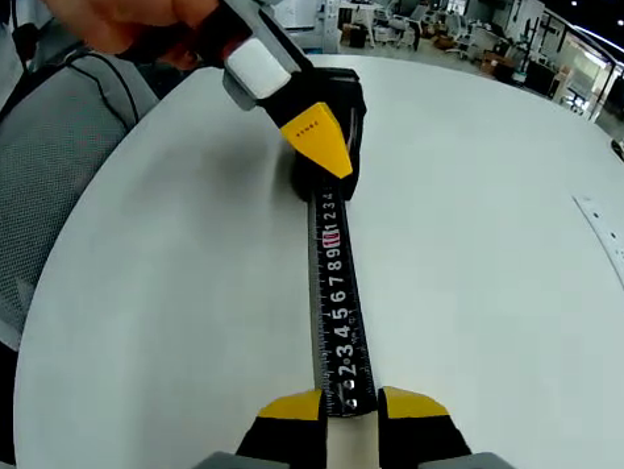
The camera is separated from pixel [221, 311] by 0.154m.
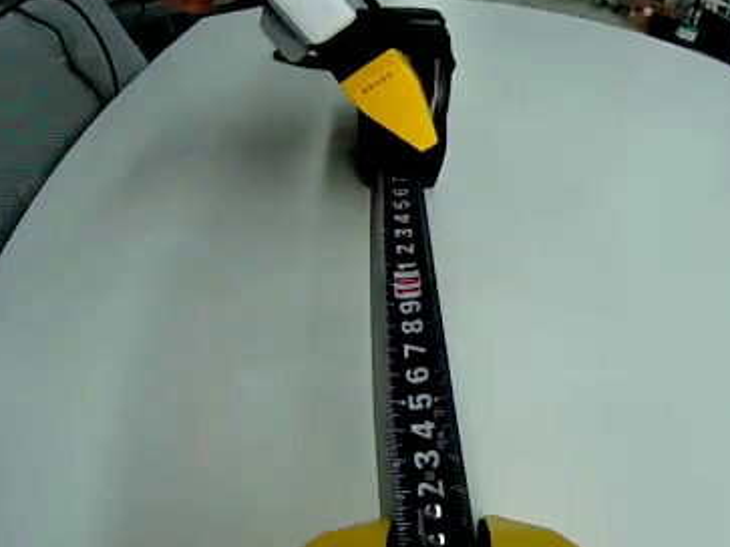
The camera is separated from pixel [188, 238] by 0.212m.
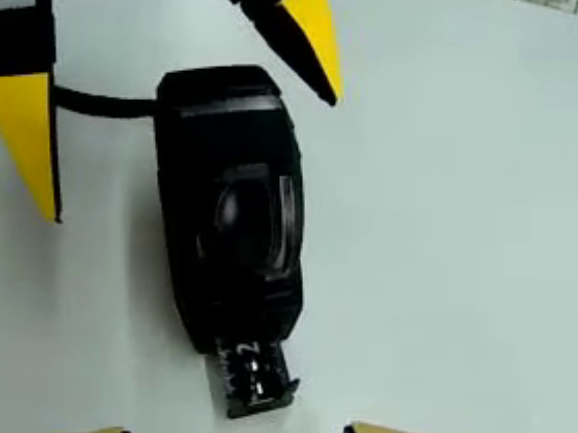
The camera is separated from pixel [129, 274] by 0.184m.
